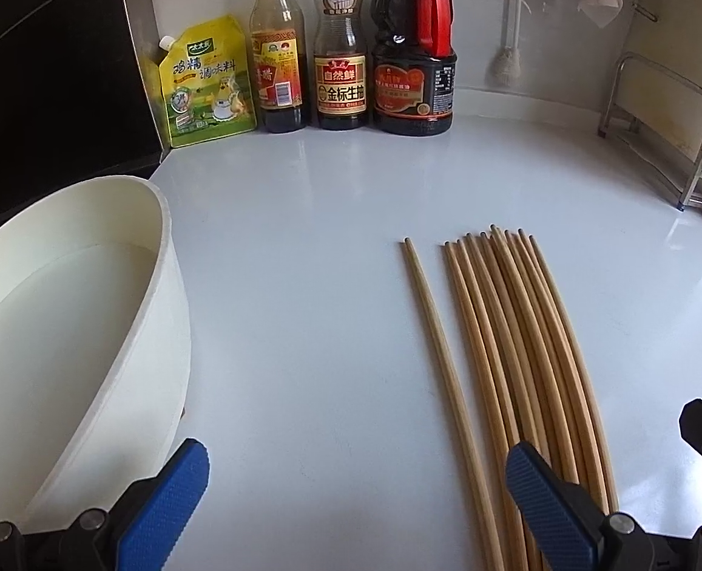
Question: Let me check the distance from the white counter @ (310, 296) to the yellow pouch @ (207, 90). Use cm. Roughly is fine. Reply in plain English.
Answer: The distance of the white counter @ (310, 296) from the yellow pouch @ (207, 90) is about 38 cm.

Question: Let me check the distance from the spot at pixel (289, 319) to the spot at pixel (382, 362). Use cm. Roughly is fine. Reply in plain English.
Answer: The distance of the spot at pixel (289, 319) from the spot at pixel (382, 362) is about 6 cm.

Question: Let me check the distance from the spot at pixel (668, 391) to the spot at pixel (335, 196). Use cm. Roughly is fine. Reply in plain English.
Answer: The distance of the spot at pixel (668, 391) from the spot at pixel (335, 196) is about 31 cm.

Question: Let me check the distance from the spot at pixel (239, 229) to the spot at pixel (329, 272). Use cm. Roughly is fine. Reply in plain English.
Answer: The distance of the spot at pixel (239, 229) from the spot at pixel (329, 272) is about 10 cm.

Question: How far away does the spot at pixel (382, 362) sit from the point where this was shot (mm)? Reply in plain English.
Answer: Along the camera's viewing axis, the spot at pixel (382, 362) is 200 mm out.

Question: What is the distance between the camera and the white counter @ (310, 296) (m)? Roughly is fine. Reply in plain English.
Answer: Relative to the camera, the white counter @ (310, 296) sits at a depth of 0.24 m.

